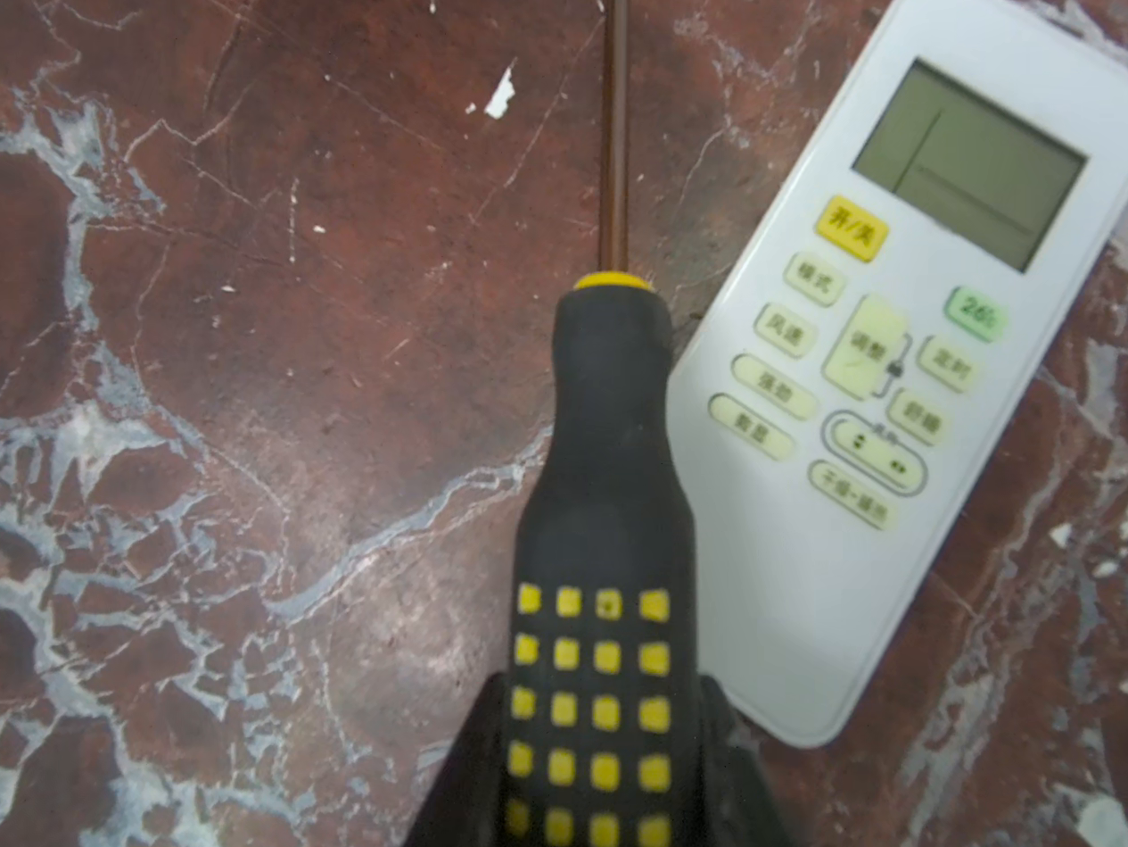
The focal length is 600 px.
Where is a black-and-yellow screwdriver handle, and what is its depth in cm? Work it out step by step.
Location: (599, 726)
Edges: (514, 580), (695, 580)
Apparent size = 695 - 514 = 181 px
True size: about 2.2 cm
Depth = focal length * true size / apparent size = 600 * 2.2 / 181 = 7.3 cm
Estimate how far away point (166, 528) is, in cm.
12.9
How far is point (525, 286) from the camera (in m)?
0.131
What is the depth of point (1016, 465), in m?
0.123
